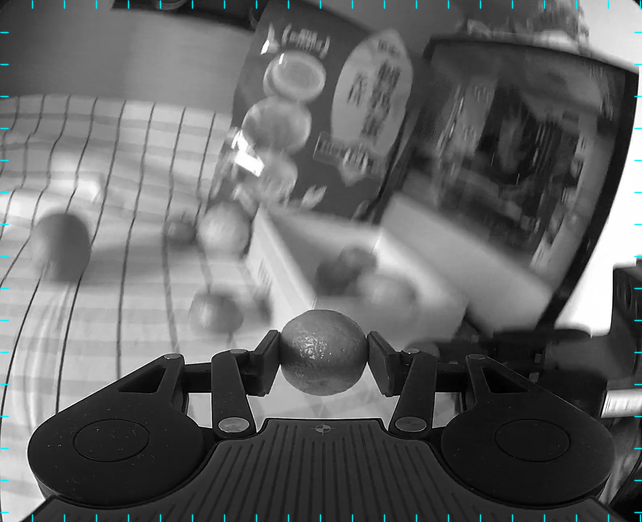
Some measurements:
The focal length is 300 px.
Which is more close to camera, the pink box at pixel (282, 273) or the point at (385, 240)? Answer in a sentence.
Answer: It looks like the pink box at pixel (282, 273) is nearer.
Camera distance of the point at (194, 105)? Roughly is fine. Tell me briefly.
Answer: Close to 37cm.
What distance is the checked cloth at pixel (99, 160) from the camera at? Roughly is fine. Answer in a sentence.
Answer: It's roughly 30cm from the lens.
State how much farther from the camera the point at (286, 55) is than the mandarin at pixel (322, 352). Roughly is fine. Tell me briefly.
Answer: Close to 19cm.
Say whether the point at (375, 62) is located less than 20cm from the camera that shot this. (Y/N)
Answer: N
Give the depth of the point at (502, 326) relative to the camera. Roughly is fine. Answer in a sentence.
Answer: It's 31cm away.
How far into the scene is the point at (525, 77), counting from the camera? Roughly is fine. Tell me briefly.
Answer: Approximately 31cm.
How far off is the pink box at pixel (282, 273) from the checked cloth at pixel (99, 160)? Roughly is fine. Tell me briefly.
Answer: Looks like 29cm.
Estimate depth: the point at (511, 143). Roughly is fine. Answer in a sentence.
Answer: It's 35cm away.
